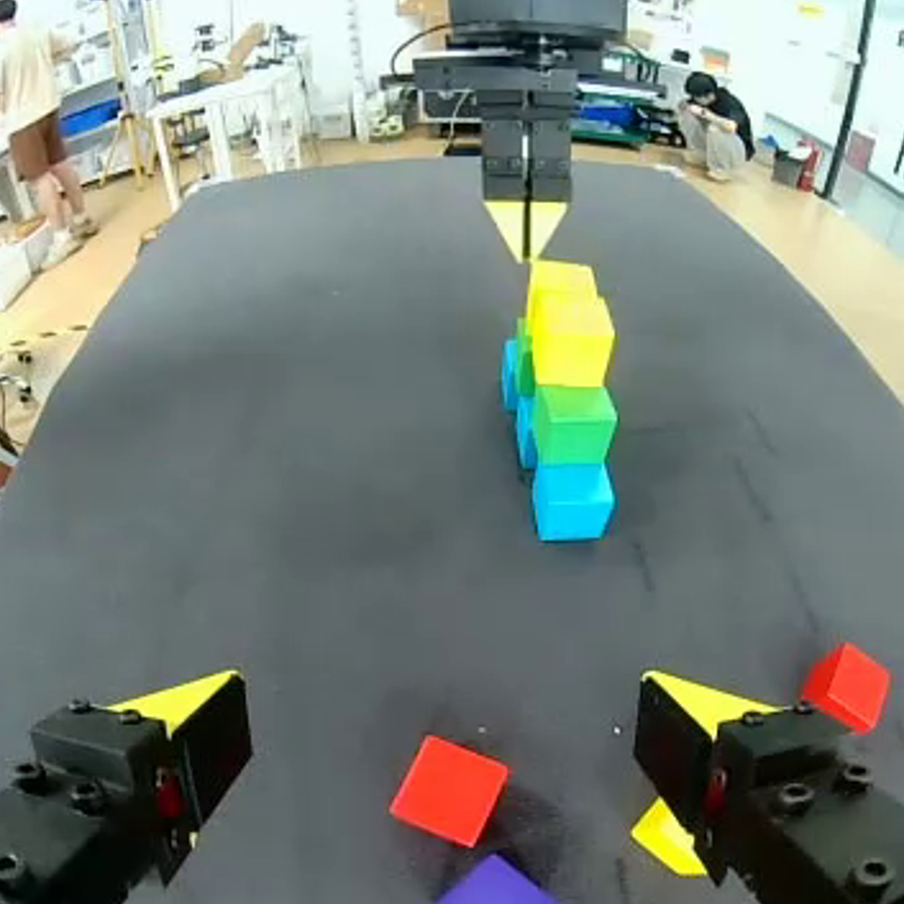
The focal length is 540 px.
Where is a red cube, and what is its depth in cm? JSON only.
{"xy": [449, 792], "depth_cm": 15.6}
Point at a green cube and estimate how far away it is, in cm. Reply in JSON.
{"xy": [574, 418], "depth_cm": 22.3}
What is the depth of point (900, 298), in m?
2.129
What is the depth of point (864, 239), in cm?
263.1
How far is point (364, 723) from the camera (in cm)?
19.9
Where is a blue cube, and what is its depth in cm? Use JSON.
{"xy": [574, 498], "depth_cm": 23.5}
